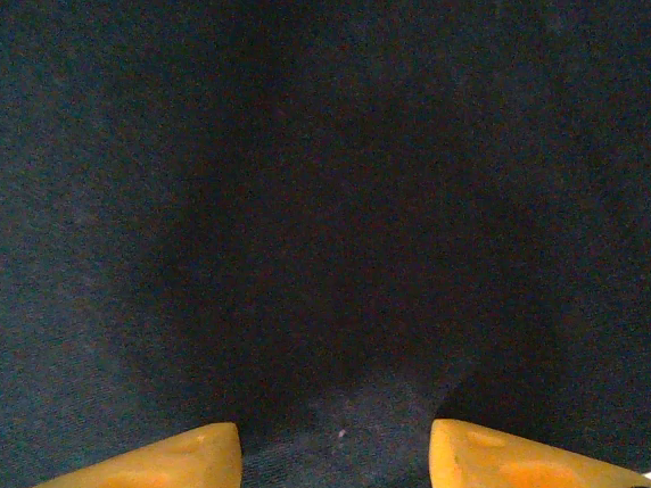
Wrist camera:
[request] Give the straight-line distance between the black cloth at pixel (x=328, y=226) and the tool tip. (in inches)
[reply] 1.8
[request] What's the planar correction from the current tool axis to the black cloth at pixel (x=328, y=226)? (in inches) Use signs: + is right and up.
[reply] [-0.1, 1.7]
